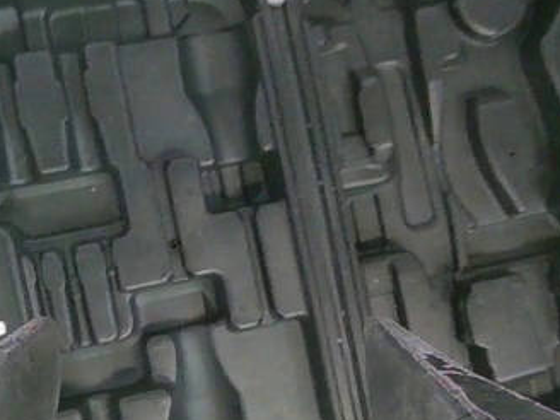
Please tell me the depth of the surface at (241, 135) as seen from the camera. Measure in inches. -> 12.1
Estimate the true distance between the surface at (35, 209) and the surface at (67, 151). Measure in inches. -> 1.2
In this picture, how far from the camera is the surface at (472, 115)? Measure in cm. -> 33.4
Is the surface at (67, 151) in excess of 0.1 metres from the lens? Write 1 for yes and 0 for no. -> 1
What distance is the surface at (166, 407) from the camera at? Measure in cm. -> 28.0
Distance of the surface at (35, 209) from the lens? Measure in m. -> 0.283
